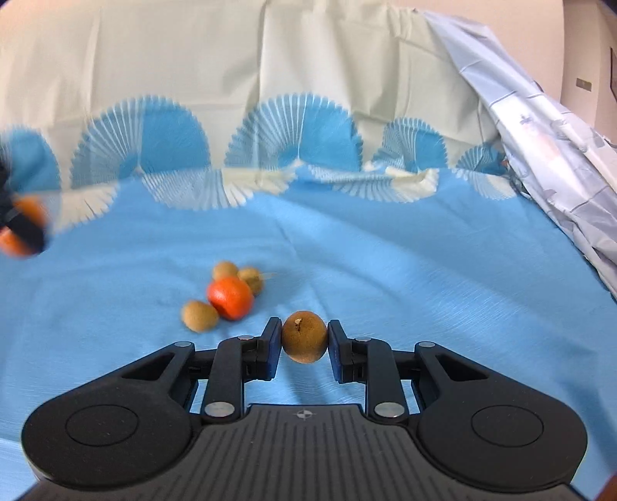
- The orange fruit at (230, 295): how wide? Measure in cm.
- About 3.3 cm.
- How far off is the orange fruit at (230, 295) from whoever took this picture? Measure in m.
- About 0.221 m.
